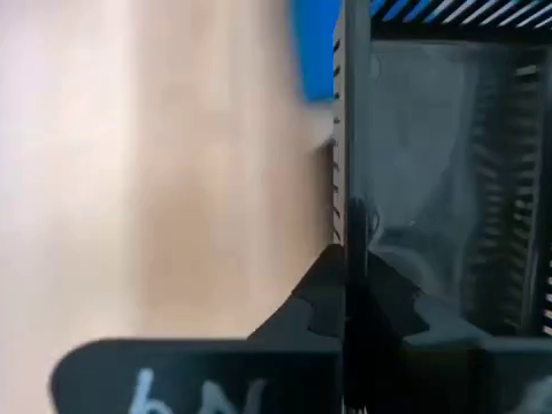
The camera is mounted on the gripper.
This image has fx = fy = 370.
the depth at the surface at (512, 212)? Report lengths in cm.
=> 22.0 centimeters
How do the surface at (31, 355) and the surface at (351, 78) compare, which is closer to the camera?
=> the surface at (351, 78)
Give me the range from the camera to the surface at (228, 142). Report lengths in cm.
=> 28.4 centimeters
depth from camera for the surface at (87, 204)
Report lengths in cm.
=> 23.2 centimeters
